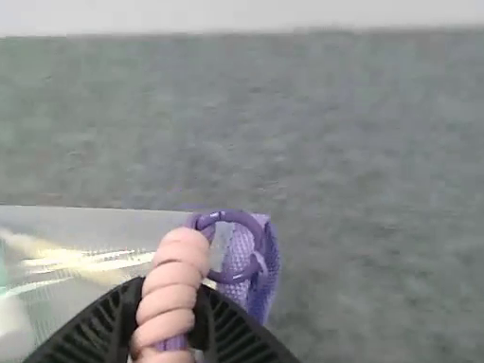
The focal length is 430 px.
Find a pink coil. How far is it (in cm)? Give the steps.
Position in the image: (165, 312)
Edge pixels: (137, 309), (193, 316)
Size in pixels = √((193 − 137)² + (316 − 309)²) = 56 px
Real size ≈ 1.5 cm
Depth = focal length × real size ÷ size in pixels = 430 × 1.5 ÷ 56 = 11.5 cm
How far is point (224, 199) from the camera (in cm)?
27.6
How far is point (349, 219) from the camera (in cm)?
25.8
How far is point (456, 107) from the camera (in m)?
0.325
